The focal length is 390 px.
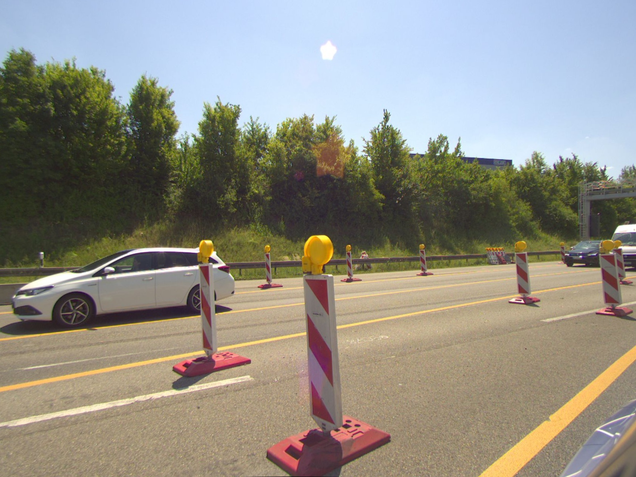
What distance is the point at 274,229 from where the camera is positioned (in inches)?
1057

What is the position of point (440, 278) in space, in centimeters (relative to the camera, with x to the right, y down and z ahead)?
(531, 166, 1763)

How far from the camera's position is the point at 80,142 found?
21753mm

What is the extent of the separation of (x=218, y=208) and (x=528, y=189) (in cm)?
4167

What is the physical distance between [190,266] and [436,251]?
26343 millimetres

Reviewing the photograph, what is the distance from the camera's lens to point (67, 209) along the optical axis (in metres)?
20.9

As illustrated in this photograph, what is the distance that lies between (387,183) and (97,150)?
75.2ft

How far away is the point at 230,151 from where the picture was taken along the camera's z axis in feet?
92.5

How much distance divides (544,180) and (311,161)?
3555 cm

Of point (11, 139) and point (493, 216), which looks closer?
point (11, 139)

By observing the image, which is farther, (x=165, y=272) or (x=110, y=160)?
(x=110, y=160)

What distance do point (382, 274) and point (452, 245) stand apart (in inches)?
614

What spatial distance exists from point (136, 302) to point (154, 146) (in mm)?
19546

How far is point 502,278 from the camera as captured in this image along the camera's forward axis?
16.9m

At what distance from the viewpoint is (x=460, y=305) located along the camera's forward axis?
9.80 m

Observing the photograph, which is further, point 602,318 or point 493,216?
point 493,216

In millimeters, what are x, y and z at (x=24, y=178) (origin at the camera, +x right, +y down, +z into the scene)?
(-15046, -2941, 19265)

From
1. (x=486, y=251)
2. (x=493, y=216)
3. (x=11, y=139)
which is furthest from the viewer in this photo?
(x=493, y=216)

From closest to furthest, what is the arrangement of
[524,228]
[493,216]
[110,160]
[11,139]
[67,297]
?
[67,297] < [11,139] < [110,160] < [493,216] < [524,228]

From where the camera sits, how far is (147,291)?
813 centimetres

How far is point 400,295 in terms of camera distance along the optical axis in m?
11.8

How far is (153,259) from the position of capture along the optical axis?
28.5ft

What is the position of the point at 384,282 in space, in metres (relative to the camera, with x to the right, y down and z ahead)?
(2.62, 1.69, 16.06)
